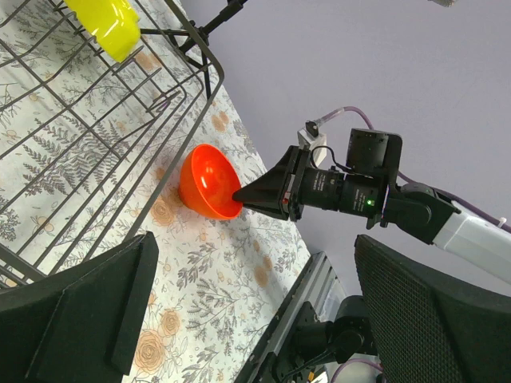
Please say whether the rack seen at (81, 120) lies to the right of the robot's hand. No
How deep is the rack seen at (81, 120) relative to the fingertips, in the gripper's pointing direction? 23.3 centimeters
